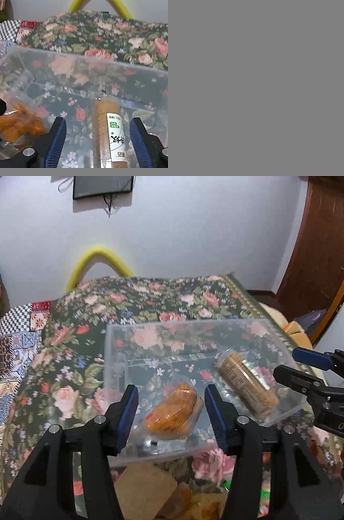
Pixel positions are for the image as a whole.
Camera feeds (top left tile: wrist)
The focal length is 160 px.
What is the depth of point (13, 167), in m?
0.06
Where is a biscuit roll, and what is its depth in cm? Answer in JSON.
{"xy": [110, 144], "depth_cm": 16.1}
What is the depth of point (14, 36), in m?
0.75
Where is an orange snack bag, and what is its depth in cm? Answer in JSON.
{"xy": [19, 124], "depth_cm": 18.1}
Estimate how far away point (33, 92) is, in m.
0.27
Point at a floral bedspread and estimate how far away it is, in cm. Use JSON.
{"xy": [153, 41], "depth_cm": 37.5}
